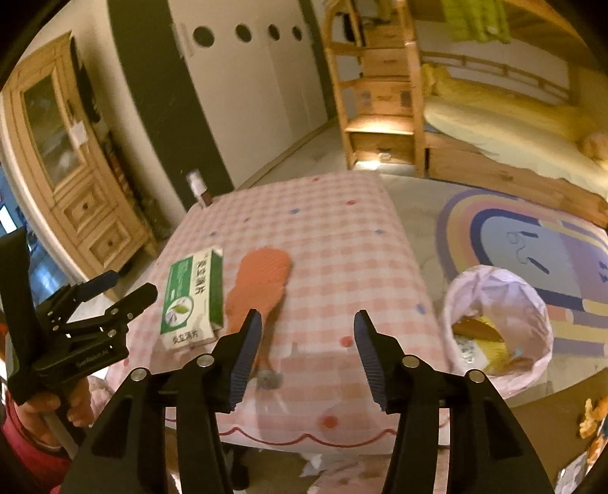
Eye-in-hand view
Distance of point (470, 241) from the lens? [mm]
783
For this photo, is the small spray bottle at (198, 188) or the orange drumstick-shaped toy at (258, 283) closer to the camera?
orange drumstick-shaped toy
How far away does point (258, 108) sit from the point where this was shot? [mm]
1370
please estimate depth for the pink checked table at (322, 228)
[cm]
35.6
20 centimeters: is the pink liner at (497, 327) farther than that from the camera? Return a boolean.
True
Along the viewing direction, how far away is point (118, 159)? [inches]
39.7
